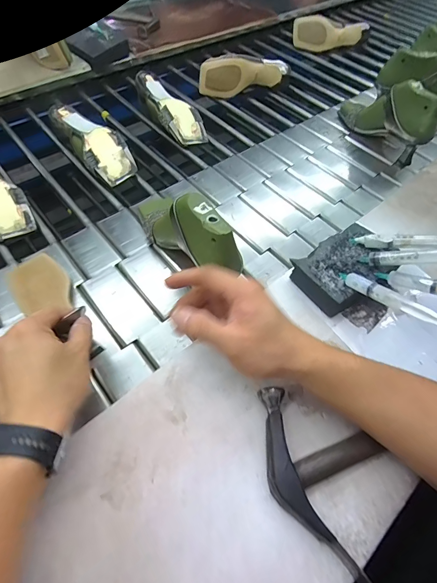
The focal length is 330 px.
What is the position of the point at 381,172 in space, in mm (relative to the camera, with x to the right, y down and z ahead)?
(332, -243, 677)

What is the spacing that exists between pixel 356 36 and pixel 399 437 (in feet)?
3.661

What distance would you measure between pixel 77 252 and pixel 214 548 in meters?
0.426

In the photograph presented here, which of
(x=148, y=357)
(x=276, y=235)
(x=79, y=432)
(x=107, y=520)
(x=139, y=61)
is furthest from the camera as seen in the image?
(x=139, y=61)

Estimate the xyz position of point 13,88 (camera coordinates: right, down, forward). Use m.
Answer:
(-0.435, -0.430, 0.704)

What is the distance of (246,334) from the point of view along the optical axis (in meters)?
0.288

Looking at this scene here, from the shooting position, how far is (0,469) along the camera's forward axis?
229mm

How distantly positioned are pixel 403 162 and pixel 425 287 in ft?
1.462

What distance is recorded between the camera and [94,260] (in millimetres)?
512

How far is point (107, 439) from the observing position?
0.322 m

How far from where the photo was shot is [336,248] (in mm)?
433

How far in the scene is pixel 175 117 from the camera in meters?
0.674

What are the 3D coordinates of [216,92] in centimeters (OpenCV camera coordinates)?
(-0.4, -47.3, 79.0)

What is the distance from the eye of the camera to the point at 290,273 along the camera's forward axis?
438 millimetres

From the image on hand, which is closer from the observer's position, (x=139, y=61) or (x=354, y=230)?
(x=354, y=230)

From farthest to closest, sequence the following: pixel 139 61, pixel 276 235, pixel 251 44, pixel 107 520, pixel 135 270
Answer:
pixel 251 44, pixel 139 61, pixel 276 235, pixel 135 270, pixel 107 520

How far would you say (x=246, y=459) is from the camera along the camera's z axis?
0.322 m

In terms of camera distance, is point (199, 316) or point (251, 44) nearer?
point (199, 316)

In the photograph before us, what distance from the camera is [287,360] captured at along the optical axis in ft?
0.967

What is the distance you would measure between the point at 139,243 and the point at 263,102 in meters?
0.551

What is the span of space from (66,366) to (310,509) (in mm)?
245

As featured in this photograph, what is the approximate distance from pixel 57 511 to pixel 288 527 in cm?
20.1

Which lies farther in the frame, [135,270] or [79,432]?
[135,270]
